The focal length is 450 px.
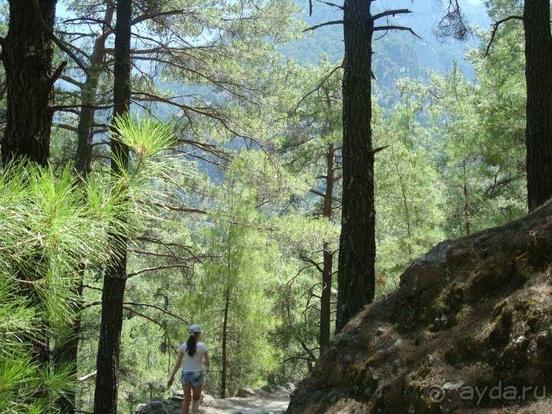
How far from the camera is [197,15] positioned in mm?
8625

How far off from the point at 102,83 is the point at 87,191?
27.8 ft

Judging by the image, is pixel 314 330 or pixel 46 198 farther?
pixel 314 330

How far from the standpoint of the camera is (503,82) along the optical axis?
10484mm

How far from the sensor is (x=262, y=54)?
9570mm

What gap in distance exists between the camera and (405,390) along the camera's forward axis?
3229 millimetres

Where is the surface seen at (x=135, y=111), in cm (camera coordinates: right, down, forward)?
(-61, -42, 196)

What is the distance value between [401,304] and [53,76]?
345cm

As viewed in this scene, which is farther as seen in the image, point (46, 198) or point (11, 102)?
point (11, 102)

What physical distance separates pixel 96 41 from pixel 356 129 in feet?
21.7

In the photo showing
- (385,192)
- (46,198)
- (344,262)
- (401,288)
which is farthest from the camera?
(385,192)

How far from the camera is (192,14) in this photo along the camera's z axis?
838cm

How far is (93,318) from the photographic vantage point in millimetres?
12281

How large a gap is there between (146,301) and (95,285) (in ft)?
17.5

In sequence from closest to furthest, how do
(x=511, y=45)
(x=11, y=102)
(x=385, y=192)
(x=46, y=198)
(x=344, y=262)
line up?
(x=46, y=198) < (x=11, y=102) < (x=344, y=262) < (x=511, y=45) < (x=385, y=192)

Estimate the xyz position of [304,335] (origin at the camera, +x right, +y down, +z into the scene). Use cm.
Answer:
(101, 450, 1570)

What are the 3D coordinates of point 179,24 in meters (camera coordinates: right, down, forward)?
(-1.93, -3.66, 8.98)

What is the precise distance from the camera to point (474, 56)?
18094 mm

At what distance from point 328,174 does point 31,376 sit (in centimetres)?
1158

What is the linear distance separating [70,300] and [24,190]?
31.6 inches

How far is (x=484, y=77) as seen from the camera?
12.1 meters

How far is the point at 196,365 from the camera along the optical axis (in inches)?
249
